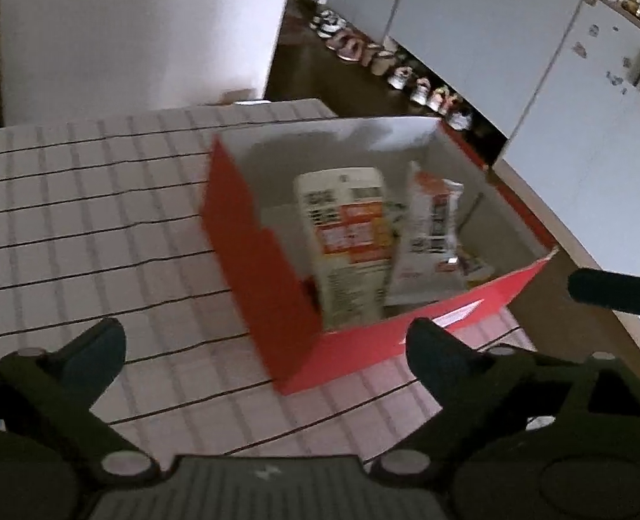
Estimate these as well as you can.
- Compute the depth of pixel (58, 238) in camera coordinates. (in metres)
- 0.395 metres
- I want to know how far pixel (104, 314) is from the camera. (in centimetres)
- 36.5 centimetres
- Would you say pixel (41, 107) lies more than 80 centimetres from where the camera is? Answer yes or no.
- yes
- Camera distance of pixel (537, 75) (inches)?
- 70.2 inches
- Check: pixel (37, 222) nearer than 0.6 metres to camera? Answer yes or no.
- yes
